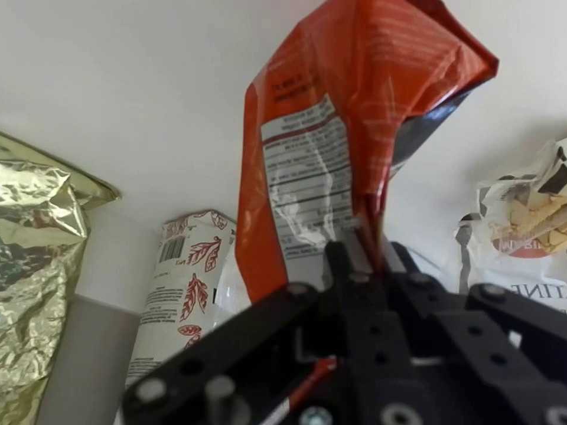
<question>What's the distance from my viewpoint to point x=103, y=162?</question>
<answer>15.2 in</answer>
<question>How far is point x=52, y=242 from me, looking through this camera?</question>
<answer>15.4 in</answer>
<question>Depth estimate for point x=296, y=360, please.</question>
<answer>4.8 in</answer>
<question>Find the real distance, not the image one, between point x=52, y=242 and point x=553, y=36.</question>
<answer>15.8 in</answer>
